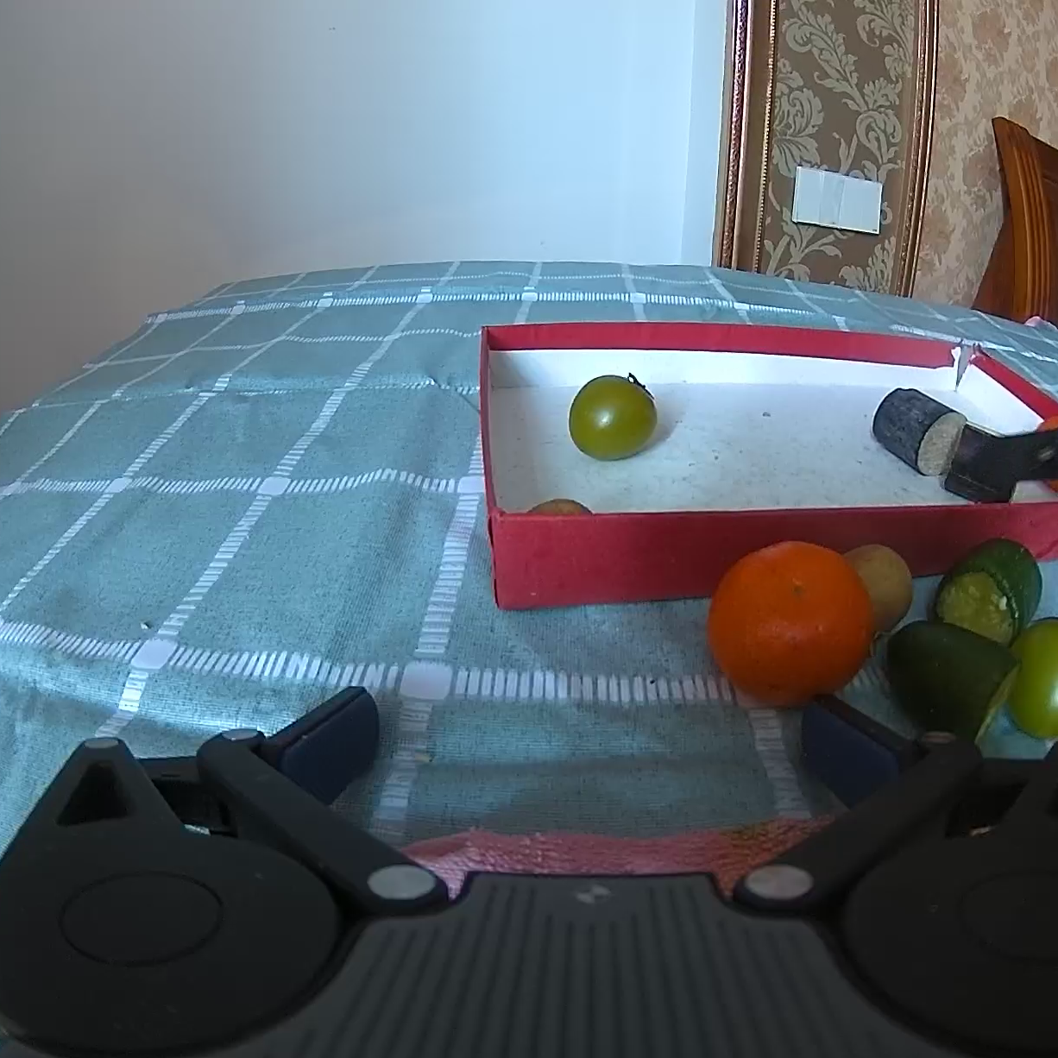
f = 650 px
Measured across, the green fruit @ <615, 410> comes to 0.035m.
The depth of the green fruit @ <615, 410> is 0.249m.
